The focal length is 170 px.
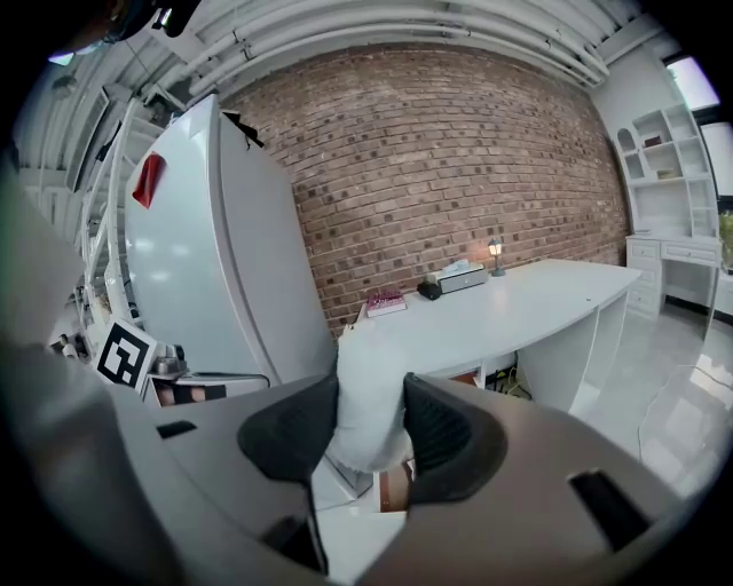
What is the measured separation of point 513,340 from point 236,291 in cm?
59.8

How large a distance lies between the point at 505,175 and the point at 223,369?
4.897 feet

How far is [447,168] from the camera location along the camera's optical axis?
75.8 centimetres

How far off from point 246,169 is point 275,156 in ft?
1.903

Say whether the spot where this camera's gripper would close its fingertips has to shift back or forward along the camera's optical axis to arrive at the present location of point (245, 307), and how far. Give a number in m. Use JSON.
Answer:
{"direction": "forward", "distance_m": 0.225}

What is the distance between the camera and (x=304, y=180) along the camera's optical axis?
2.609 feet

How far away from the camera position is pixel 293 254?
25.87 inches

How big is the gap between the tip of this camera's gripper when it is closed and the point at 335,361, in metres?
0.813

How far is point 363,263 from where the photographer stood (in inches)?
34.38

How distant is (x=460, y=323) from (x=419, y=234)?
0.544 meters

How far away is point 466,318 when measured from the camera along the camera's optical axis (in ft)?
1.512

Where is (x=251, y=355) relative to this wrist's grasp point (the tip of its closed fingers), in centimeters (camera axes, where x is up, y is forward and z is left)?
(-8.4, 21.0, 24.3)

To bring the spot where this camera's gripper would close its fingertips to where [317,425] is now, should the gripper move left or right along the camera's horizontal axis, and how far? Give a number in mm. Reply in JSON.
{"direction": "left", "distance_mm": 20}

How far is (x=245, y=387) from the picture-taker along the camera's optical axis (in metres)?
0.153

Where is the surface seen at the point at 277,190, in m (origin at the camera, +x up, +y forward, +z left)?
(0.405, 0.593, 0.366)

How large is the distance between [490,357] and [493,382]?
96.5cm

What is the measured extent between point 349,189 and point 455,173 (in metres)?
0.567

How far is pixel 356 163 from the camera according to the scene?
0.772 meters

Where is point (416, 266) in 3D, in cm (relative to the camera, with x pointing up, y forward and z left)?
(12.9, 86.7, -24.4)

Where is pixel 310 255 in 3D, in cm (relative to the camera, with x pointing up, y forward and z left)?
(18.6, 87.3, 30.3)

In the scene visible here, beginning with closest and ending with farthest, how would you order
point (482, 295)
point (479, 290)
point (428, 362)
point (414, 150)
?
point (428, 362)
point (482, 295)
point (479, 290)
point (414, 150)

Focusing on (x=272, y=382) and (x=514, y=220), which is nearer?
(x=272, y=382)

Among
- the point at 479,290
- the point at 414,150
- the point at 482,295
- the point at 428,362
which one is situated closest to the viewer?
the point at 428,362

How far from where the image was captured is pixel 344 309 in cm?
92.4

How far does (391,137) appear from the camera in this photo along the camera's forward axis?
0.736 meters

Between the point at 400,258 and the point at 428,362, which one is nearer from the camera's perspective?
the point at 428,362

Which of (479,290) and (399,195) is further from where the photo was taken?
(399,195)
